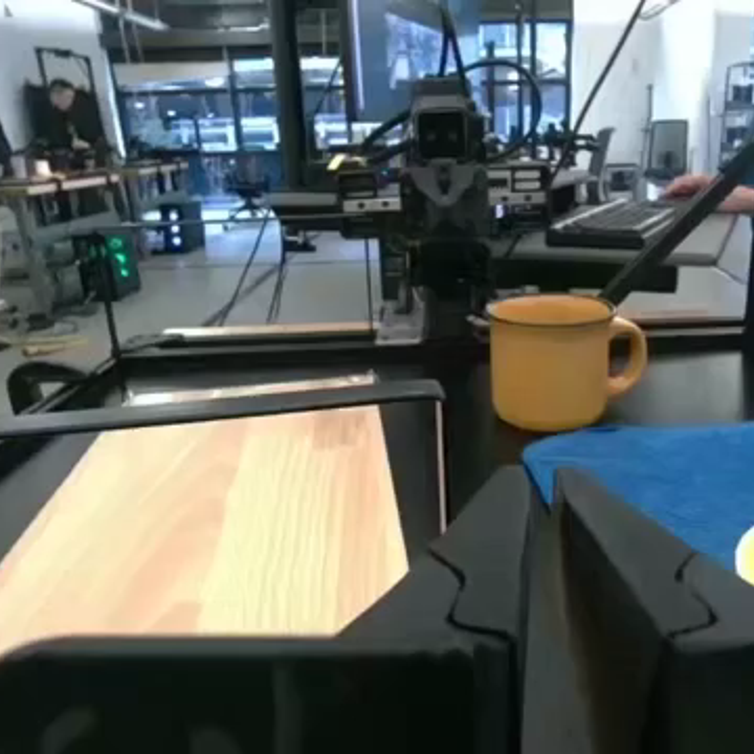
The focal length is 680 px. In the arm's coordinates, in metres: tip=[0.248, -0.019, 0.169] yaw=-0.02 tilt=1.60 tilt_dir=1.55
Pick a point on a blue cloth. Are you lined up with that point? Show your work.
Blue cloth: at (708, 478)
Where the gripper would land if lowered straight down: below the picture
Offset right in the picture ≈ 0.143 m
Offset up in the picture ≈ 0.330 m
Picture right, in the arm's axes = (cos(yaw), sin(yaw)) = (cos(-0.02), sin(-0.02)) = (1.000, -0.020)
Picture up, in the arm's axes = (-sin(yaw), cos(yaw)) = (0.020, 1.000)
Move = offset right × picture right + offset up × picture up = 0.143 × (1.000, -0.020) + 0.330 × (0.020, 1.000) = (0.150, 0.327) m
Target = tip + move = (0.248, -0.019) + (0.150, 0.327) = (0.398, 0.308) m
Length of the move = √(0.150² + 0.327²) = 0.360 m
Lined up (within 0.02 m)? 0.360 ≥ 0.02, so no
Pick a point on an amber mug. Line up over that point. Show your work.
Amber mug: at (553, 331)
Where the gripper would land if lowered straight down: below the picture
Offset right in the picture ≈ 0.043 m
Offset up in the picture ≈ 0.415 m
Picture right, in the arm's axes = (cos(yaw), sin(yaw)) = (cos(-0.02), sin(-0.02)) = (1.000, -0.020)
Picture up, in the arm's axes = (-sin(yaw), cos(yaw)) = (0.020, 1.000)
Move = offset right × picture right + offset up × picture up = 0.043 × (1.000, -0.020) + 0.415 × (0.020, 1.000) = (0.051, 0.414) m
Target = tip + move = (0.248, -0.019) + (0.051, 0.414) = (0.299, 0.395) m
Length of the move = √(0.051² + 0.414²) = 0.417 m
Already lined up (within 0.02 m)? 0.417 ≥ 0.02, so no
